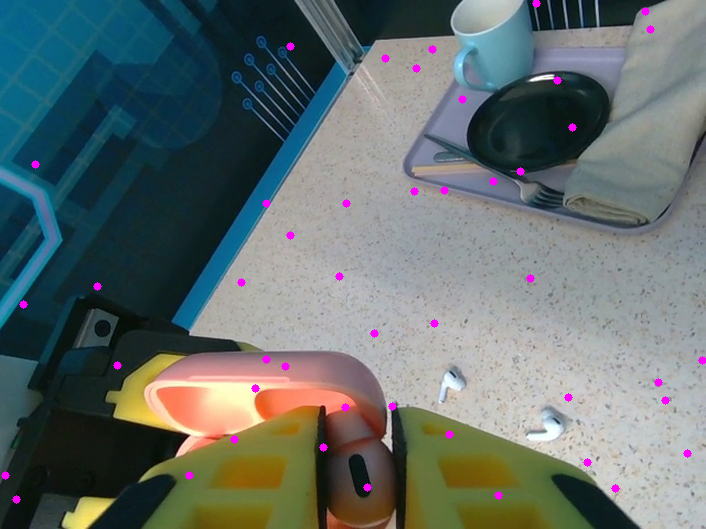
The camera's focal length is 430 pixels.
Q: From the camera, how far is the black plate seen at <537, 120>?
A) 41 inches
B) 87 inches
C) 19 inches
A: C
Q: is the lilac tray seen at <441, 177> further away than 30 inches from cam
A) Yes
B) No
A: B
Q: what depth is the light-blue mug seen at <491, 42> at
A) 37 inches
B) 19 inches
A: B
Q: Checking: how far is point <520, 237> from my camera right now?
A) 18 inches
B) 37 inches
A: A
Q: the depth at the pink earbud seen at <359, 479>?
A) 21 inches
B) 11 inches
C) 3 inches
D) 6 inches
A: C
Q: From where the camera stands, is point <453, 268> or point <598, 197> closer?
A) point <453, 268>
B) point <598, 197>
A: B
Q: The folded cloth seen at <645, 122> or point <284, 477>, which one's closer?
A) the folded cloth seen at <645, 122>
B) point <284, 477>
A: B
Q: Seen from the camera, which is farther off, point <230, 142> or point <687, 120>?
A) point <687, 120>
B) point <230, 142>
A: B
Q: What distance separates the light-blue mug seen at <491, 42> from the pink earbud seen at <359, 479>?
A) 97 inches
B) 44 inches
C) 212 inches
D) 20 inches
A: D
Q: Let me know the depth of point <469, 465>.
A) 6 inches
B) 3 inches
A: B
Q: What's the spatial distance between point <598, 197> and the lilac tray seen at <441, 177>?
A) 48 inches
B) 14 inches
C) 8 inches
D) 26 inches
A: C
